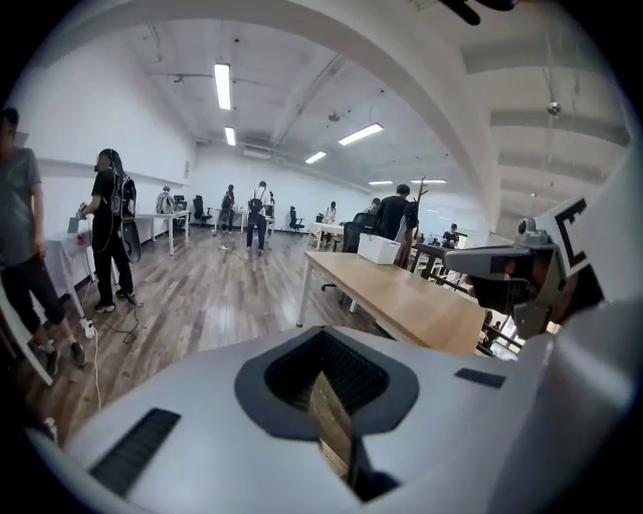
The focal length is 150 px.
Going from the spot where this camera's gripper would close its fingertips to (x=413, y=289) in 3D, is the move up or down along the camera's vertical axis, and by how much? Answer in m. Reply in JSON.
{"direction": "down", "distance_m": 0.171}

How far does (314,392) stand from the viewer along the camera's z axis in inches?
31.39

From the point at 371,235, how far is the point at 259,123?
458.8cm

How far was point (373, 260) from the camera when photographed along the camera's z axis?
1.31 meters

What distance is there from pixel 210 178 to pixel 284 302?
5.46m

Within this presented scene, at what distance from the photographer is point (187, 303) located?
126.4cm

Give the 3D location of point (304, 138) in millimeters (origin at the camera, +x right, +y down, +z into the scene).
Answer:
(-546, -3829, 4256)

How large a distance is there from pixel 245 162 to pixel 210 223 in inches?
103.95

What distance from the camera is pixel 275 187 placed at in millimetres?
5551

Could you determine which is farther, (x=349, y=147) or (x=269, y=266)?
(x=349, y=147)

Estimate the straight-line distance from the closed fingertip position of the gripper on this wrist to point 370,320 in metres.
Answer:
1.82

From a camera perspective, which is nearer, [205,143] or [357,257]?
[357,257]

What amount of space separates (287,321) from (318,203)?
19.283ft

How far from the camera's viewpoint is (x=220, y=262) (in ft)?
7.92

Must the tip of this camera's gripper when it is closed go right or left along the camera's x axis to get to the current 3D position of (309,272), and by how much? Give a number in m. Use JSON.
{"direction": "left", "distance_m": 0.105}

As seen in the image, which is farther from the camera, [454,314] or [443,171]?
[443,171]

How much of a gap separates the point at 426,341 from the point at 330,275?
0.61 meters

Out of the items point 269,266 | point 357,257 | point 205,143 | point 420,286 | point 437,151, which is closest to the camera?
point 420,286

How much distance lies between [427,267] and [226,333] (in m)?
1.87

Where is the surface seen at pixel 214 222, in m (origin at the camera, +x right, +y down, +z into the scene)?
(-4.070, -1.203, 4.999)

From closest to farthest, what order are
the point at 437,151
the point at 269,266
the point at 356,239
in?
the point at 356,239 < the point at 269,266 < the point at 437,151

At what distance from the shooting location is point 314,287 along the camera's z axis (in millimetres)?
2266

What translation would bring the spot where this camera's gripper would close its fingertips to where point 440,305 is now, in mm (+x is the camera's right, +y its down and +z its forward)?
(645, 232, 571)

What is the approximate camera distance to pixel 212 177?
435.5 centimetres

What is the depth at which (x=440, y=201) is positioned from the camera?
4638 mm

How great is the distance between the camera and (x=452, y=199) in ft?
13.83

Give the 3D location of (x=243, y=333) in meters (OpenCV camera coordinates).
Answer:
(-0.685, 0.706, 1.156)
